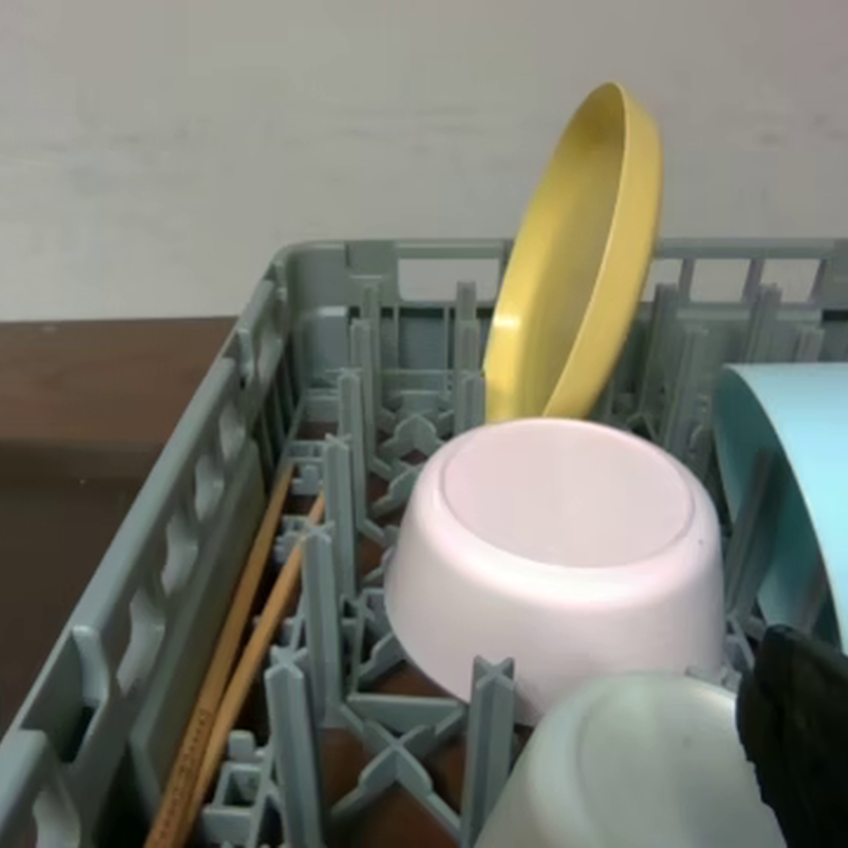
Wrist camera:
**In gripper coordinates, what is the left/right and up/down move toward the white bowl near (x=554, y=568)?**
It's 5.7 centimeters to the right and 5.9 centimeters down in the gripper's frame.

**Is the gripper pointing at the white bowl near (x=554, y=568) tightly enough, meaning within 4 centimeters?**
No

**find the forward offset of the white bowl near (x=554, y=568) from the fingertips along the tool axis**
11.1 centimeters ahead.

